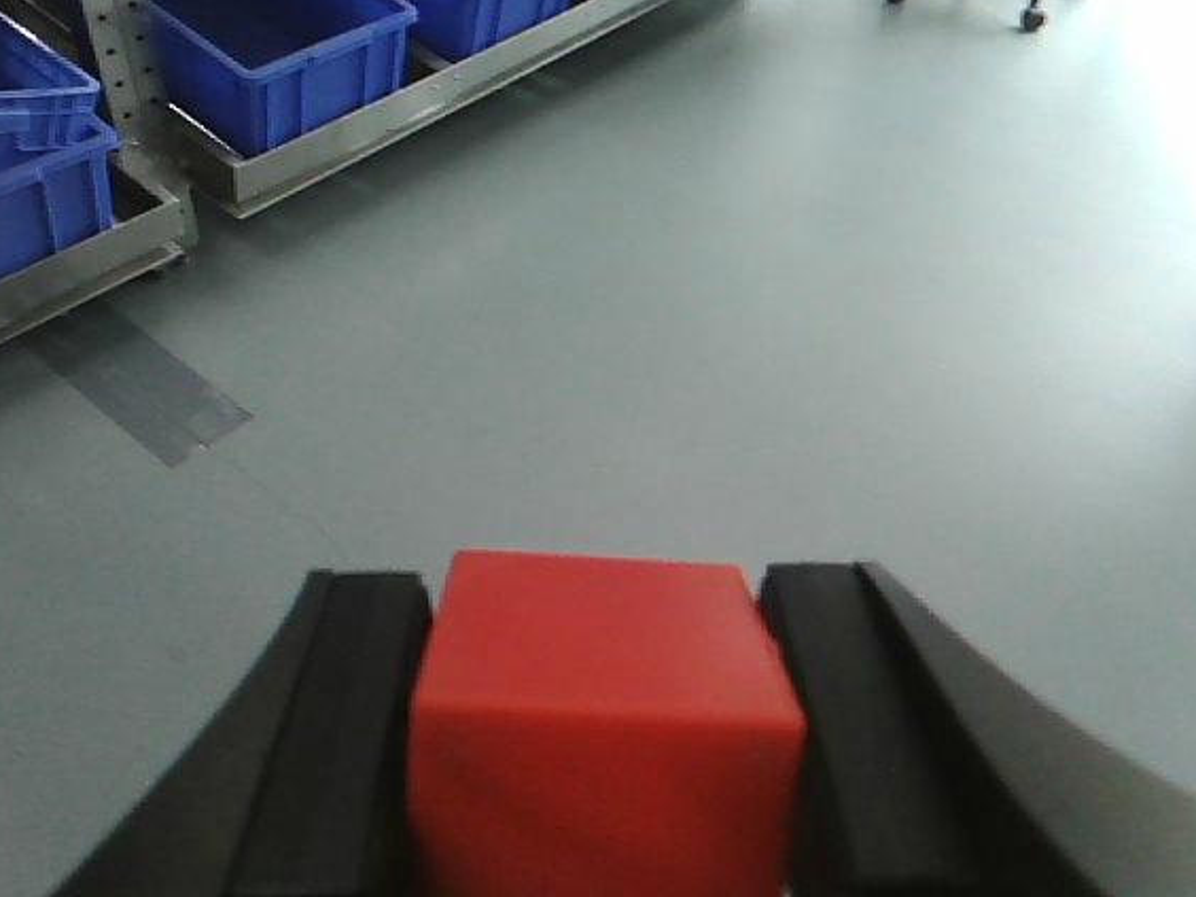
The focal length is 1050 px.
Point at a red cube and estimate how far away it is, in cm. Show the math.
Location: (601, 726)
Edge pixels: (410, 723), (806, 723)
Apparent size = 806 − 410 = 396 px
True size ≈ 3.6 cm
Depth = focal length × true size ÷ apparent size = 1050 × 3.6 ÷ 396 = 9.5 cm
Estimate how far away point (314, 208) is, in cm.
194.0
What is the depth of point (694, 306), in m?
1.776
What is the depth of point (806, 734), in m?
0.095
